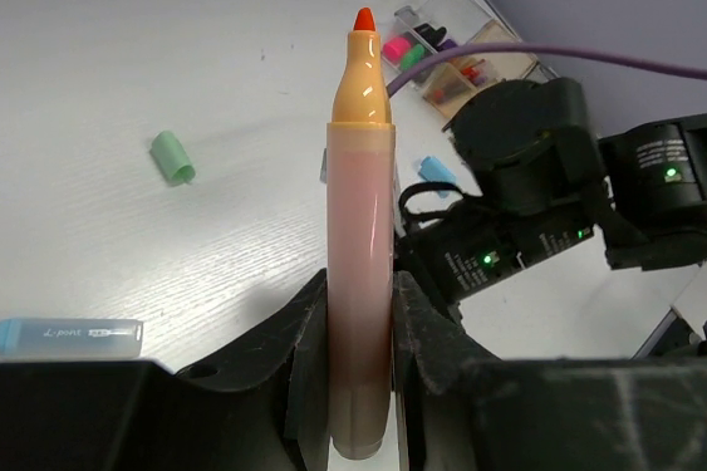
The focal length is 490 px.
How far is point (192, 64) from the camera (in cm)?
48.7
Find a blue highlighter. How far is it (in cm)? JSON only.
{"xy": [13, 338], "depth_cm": 30.7}
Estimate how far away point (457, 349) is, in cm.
8.5
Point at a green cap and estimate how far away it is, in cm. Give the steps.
Position in the image: (170, 155)
Edge pixels: (158, 135), (185, 182)
Size in pixels = √((185 − 158)² + (182 − 135)²) = 54 px
Physical size ≈ 4.5 cm
Depth = focal length × physical size / size in pixels = 490 × 4.5 / 54 = 40.8 cm
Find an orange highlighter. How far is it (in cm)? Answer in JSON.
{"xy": [359, 129], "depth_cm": 10.0}
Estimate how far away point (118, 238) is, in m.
0.376
